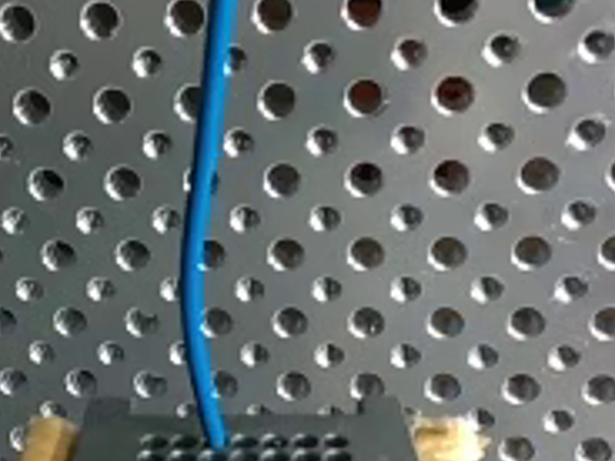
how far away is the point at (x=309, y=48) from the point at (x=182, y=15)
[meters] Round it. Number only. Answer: 0.03
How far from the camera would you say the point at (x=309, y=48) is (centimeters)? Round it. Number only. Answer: 23
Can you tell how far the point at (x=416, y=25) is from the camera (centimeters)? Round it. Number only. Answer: 23
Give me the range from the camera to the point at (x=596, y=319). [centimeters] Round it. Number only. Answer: 26
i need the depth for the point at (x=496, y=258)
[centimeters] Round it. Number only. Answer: 25
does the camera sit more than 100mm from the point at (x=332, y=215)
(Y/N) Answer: Y
